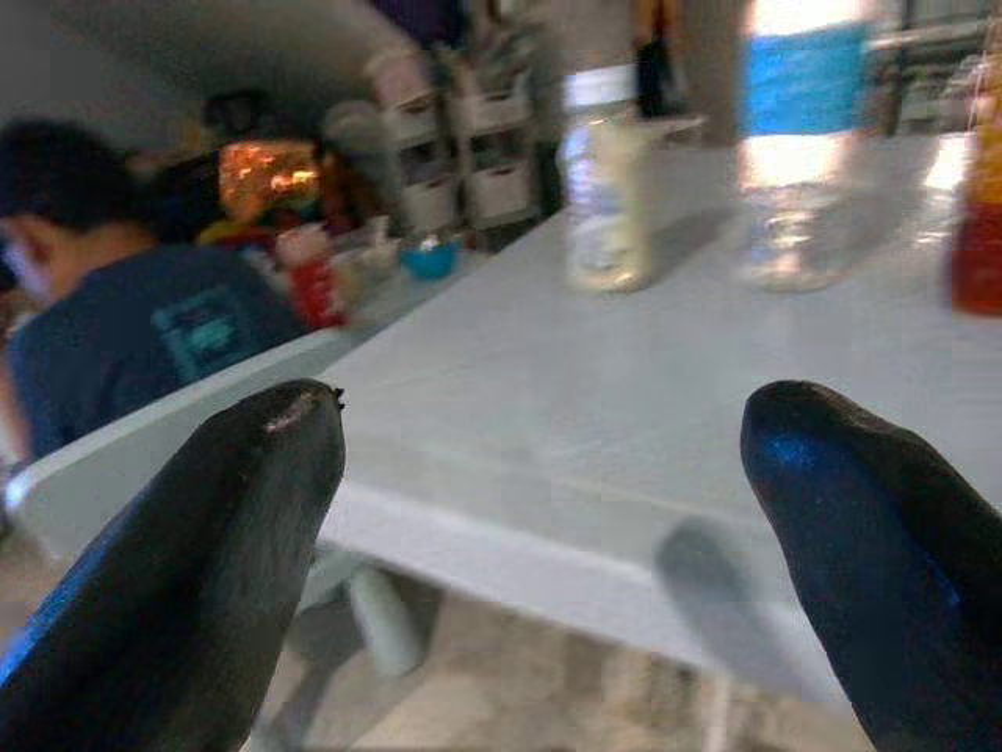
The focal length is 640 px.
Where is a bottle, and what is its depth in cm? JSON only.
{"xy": [805, 47], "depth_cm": 32.6}
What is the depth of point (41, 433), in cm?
72.5
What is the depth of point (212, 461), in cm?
6.9
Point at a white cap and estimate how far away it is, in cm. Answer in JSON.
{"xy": [600, 86], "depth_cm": 38.1}
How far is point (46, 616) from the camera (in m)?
0.060
